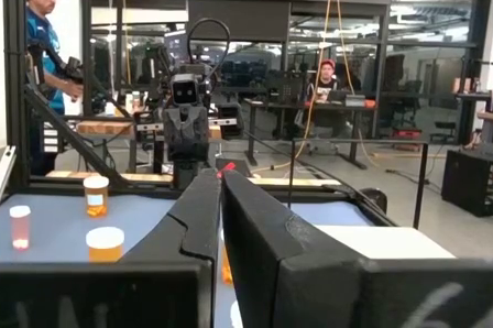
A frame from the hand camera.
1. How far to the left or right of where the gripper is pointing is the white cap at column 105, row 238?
Left by 12.0 cm.
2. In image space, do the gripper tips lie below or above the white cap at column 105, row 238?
Above.
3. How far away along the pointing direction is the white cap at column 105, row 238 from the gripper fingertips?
Approximately 27.0 cm.
